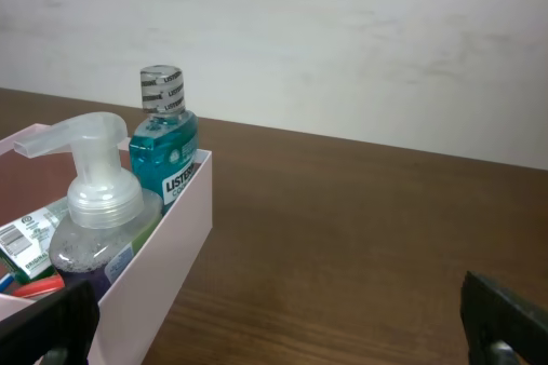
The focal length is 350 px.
Q: Straight-line distance, gripper fingertips to the container at pixel (176, 230)?
[1] 4 centimeters [2] 2 centimeters [3] 9 centimeters [4] 18 centimeters
A: [4]
Q: Can you tell which is nearer the fingertips, the pump bottle at pixel (95, 210) or the mouthwash at pixel (162, 148)?
[1] the pump bottle [2] the mouthwash
A: [1]
